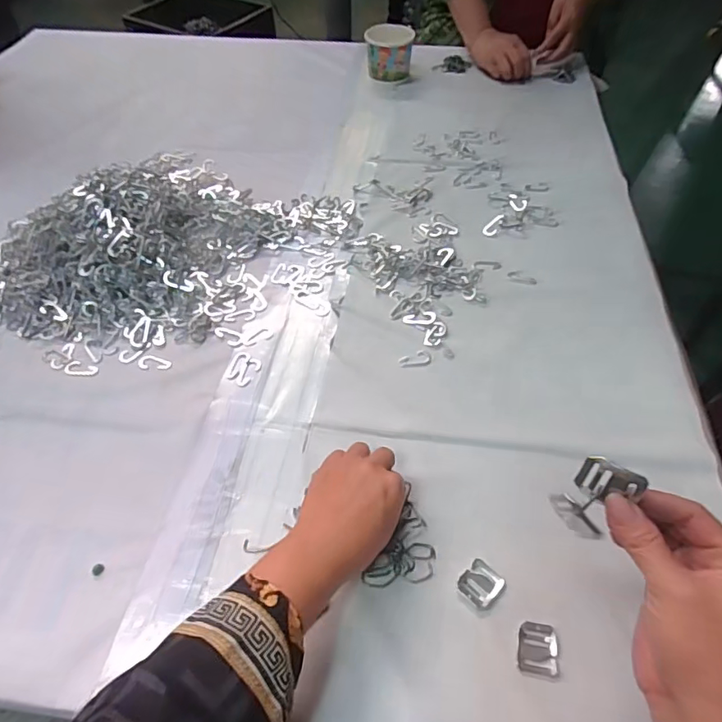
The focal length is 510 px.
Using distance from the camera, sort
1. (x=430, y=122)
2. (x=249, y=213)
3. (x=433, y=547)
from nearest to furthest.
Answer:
(x=433, y=547), (x=249, y=213), (x=430, y=122)

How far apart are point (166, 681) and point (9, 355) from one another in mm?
481

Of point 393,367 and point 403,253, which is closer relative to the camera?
point 393,367

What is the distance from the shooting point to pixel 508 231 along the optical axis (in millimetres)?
715

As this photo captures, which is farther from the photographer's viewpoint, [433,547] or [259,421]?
[259,421]

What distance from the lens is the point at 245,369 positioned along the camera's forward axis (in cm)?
57.3

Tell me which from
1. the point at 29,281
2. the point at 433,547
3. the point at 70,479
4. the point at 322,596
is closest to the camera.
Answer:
the point at 322,596

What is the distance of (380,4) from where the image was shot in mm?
2386

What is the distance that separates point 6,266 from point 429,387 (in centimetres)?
55.1

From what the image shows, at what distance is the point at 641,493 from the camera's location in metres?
0.289

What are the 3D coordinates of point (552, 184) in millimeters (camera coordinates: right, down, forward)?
(292, -270, 784)

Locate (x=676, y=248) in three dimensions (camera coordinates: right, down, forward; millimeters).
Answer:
(1330, -476, 2168)

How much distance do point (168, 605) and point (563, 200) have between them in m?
0.716

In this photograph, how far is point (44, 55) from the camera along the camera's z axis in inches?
43.01

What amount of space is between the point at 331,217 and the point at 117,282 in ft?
0.996

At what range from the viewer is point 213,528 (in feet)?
1.510

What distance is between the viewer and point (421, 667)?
0.392 metres

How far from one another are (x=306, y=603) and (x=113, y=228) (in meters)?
0.511

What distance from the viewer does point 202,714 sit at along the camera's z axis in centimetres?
26.5

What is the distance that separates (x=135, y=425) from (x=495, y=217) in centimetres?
54.4

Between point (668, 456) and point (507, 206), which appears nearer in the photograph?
point (668, 456)

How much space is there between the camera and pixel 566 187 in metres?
0.780

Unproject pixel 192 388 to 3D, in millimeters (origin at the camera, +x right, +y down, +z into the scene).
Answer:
(-183, 30, 558)
